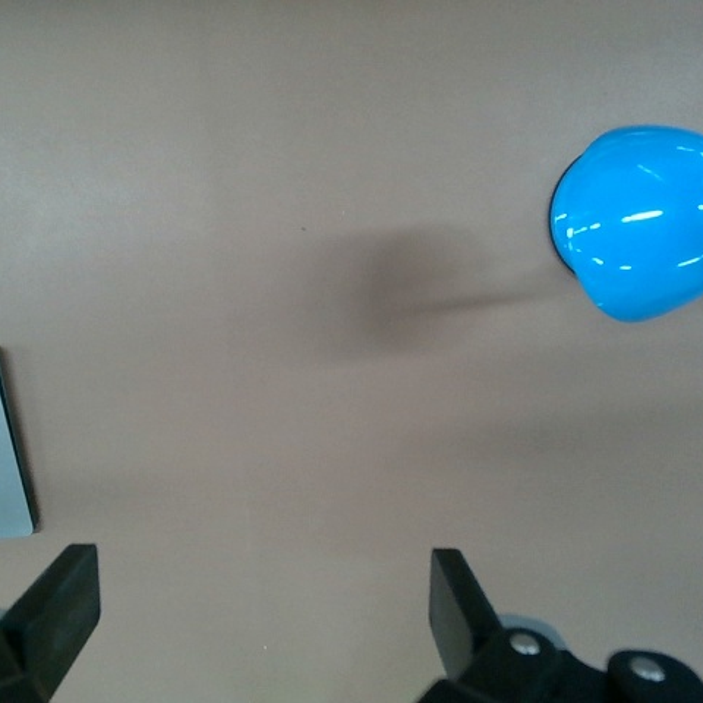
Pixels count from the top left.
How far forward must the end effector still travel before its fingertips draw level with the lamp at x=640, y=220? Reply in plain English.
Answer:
In the gripper's forward direction, the gap from the tips to the lamp at x=640, y=220 measures 16.7 centimeters.
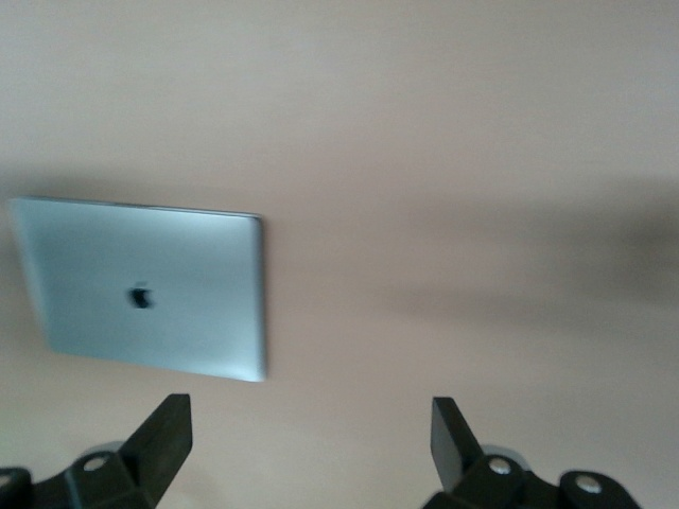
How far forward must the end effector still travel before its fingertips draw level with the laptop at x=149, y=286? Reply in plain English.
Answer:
In the gripper's forward direction, the gap from the tips to the laptop at x=149, y=286 measures 32.9 centimeters.
